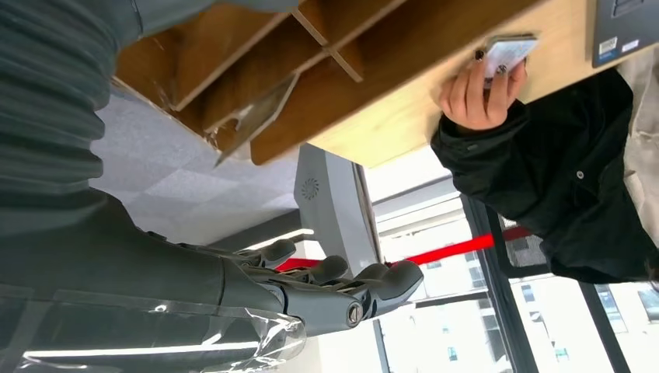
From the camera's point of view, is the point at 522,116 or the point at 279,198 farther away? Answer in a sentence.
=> Out of the point at 279,198 and the point at 522,116, the one further from the camera is the point at 279,198.
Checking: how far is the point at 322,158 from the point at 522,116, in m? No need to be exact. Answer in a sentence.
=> The estimated distance from the point at 522,116 to the point at 322,158 is 1.0 meters.
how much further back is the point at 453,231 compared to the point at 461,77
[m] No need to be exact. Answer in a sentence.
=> Taking the point at 461,77 as the reference, the point at 453,231 is farther away by 3.4 meters.
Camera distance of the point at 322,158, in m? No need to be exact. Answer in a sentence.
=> In this image, the depth of the point at 322,158 is roughly 1.4 meters.
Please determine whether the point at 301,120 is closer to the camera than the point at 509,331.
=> Yep.
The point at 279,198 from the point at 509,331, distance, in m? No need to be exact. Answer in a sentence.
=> The direct distance between the point at 279,198 and the point at 509,331 works out to 2.3 meters.
